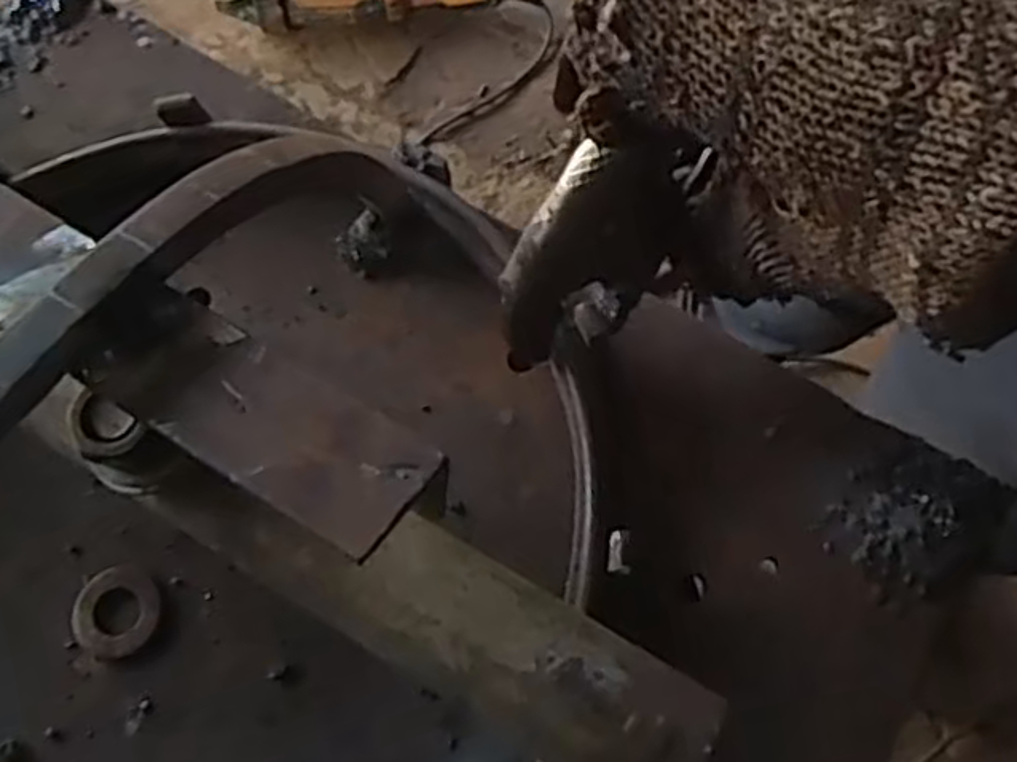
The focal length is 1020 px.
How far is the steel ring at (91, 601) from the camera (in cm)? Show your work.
Endpoints: (116, 565), (116, 660)
Physical size ~ 2.5 cm
Apparent size = 660 - 565 = 95 px
Depth = focal length * physical size / apparent size = 1020 * 2.5 / 95 = 26.8 cm
